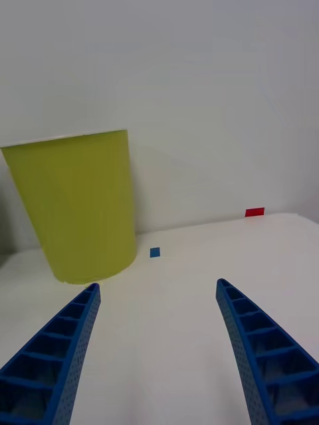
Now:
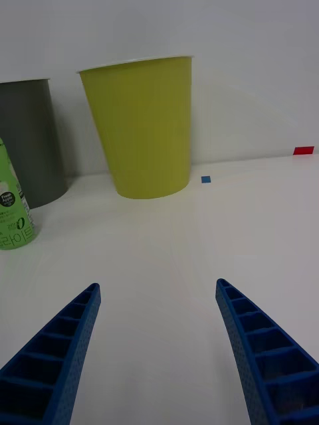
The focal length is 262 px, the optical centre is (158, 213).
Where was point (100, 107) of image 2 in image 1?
[25, 185]
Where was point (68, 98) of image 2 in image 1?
[0, 169]
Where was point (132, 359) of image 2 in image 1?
out of view
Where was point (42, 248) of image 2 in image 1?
out of view
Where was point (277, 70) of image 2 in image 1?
[218, 138]
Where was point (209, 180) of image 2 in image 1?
[158, 254]
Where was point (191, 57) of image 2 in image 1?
[126, 130]
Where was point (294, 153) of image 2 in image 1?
[246, 214]
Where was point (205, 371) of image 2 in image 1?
out of view
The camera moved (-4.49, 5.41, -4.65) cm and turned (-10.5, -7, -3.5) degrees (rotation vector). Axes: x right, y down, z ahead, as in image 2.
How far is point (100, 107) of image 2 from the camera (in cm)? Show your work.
Match in image 1: (25, 185)
Lens distortion: small
Without the rotation = (25, 185) rotated by (10.5, 7, 3.5) degrees = (62, 131)
Parallax in x = 62 - 100 = -38 px
Pixels from centre = 62 - 158 = -96 px
Depth = (focal length * move right - pixels from centre * move ahead) / parallax = (262 * (-4.49) - (-96) * (-4.65)) / (-38) = (-1176.38 - 446.4) / (-38) = -1622.78 / (-38) = 42.7 cm
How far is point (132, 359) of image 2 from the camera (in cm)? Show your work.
Match in image 1: out of view, so can't triangulate
Depth ≈ 21.6 cm
